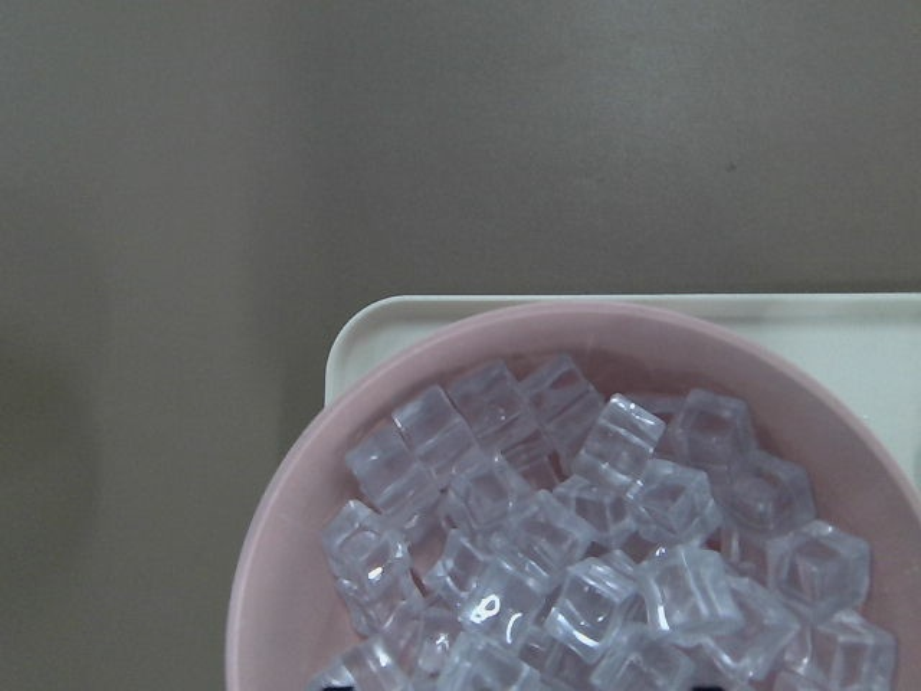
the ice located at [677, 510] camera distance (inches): 8.5
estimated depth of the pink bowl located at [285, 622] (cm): 21.2
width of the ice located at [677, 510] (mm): 25
